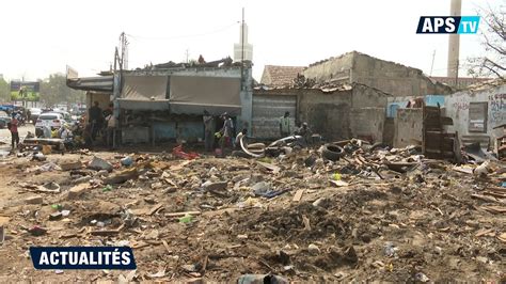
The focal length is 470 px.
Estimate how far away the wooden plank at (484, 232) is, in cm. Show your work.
Opposite edges: (475, 234), (493, 231)
Real size ≈ 23.8 cm
Size in the image = sqrt((493 - 475)^2 + (234 - 231)^2) = 18 px
Distance = focal length * real size / size in the image = 470 * 23.8 / 18 = 621.4 cm
